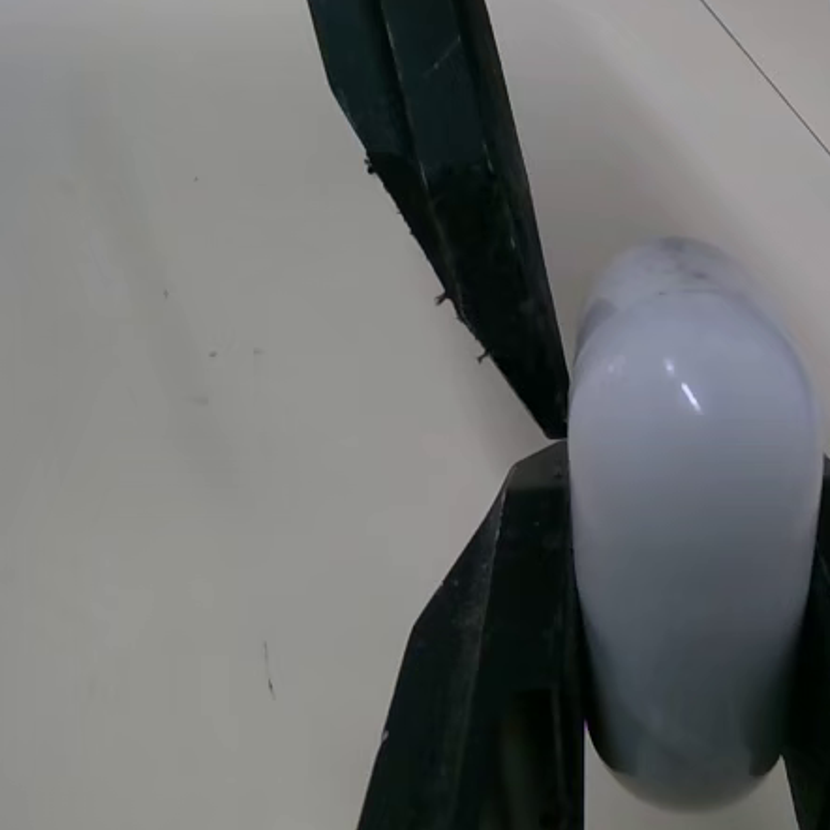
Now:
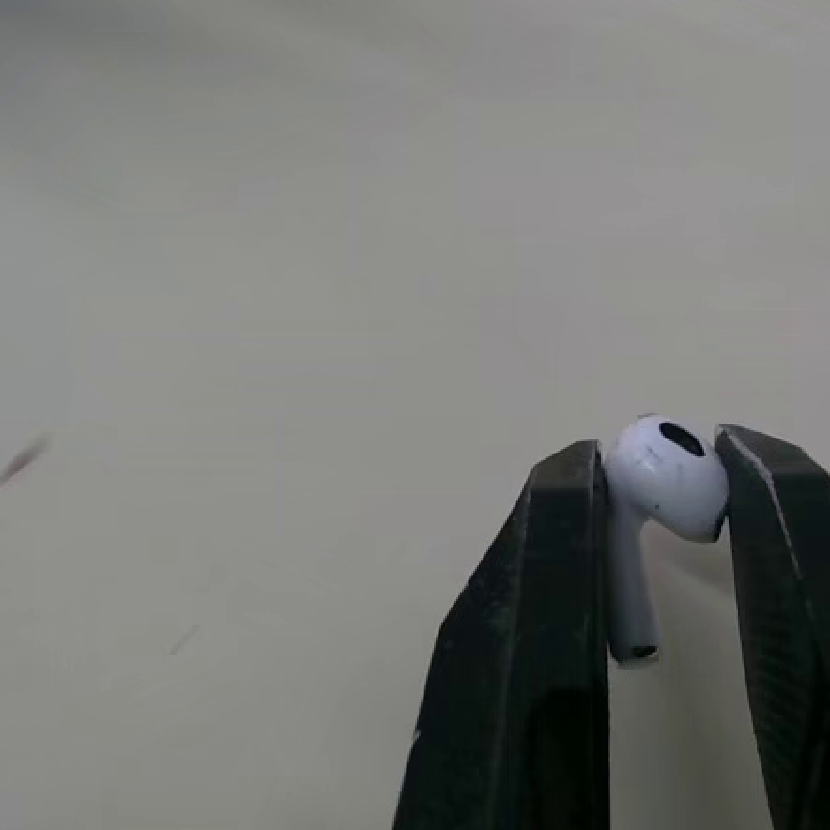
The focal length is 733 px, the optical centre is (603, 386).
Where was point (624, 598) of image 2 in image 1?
on the gripper
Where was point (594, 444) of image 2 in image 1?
moved
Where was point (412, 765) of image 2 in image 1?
on the gripper
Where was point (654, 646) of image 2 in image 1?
moved
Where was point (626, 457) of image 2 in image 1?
moved
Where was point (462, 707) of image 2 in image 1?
on the gripper
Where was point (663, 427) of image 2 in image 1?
moved
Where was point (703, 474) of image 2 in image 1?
moved
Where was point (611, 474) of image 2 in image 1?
moved
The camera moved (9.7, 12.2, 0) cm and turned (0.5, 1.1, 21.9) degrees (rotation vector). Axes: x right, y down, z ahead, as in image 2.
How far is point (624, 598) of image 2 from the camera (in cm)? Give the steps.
Same point in image 1: it moves with the camera, so can't triangulate
Depth: about 8.6 cm
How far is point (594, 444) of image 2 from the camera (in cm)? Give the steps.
Same point in image 1: it moved, so can't triangulate
Depth: about 9.0 cm
